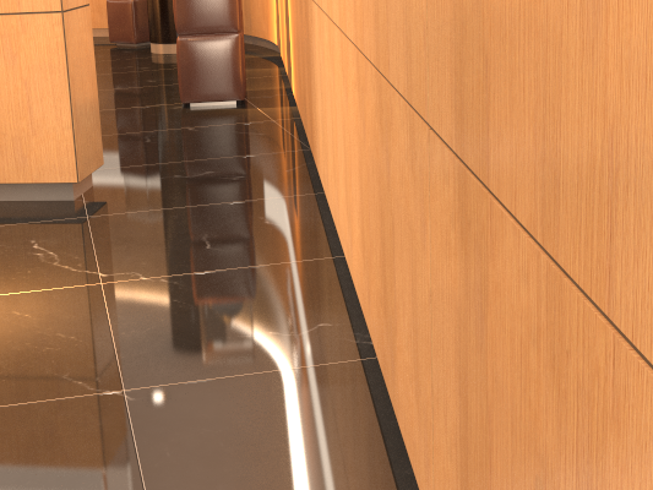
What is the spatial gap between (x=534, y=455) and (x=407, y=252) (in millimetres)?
1024

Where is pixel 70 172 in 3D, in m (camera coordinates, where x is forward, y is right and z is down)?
(5.21, -1.25, -0.35)

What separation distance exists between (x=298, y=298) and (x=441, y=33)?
2.17 metres

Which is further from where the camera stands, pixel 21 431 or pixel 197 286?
pixel 197 286

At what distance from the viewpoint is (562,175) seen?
1149 mm

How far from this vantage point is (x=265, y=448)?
2798 mm

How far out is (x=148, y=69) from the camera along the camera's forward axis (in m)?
9.92

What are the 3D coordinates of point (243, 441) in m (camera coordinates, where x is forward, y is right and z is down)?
(2.84, -0.22, 0.51)

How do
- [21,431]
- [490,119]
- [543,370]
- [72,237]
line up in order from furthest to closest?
[72,237], [21,431], [490,119], [543,370]

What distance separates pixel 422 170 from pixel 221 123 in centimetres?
520

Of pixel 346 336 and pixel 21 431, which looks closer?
pixel 21 431

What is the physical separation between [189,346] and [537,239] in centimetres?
232

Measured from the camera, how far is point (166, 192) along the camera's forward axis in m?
5.39

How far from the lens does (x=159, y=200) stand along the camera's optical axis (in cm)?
525

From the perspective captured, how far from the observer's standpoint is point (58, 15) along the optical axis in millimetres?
4985

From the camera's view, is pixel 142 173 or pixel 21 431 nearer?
pixel 21 431

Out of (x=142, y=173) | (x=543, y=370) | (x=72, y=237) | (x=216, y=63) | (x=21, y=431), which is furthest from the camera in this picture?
(x=216, y=63)

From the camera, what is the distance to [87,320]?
3.71 metres

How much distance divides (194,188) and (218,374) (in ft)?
7.69

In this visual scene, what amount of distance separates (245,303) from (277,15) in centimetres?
663

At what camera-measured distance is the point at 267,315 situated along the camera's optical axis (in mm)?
3708

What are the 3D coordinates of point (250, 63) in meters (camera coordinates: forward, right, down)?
(10.02, -0.71, -1.69)

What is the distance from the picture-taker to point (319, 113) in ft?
16.2
